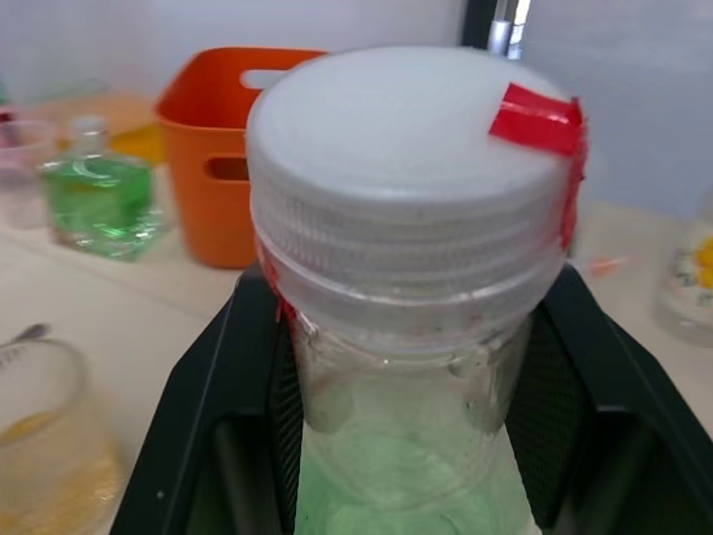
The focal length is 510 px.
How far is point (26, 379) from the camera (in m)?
0.264
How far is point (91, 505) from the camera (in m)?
0.265
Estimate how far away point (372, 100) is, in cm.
6.4
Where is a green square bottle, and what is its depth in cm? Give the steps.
Position in the image: (104, 213)
Opposite edges: (82, 116), (114, 258)
Apparent size = √((114 − 82)² + (258 − 116)²) = 146 px
Physical size ≈ 13.2 cm
Depth = focal length × physical size / apparent size = 510 × 13.2 / 146 = 46.1 cm
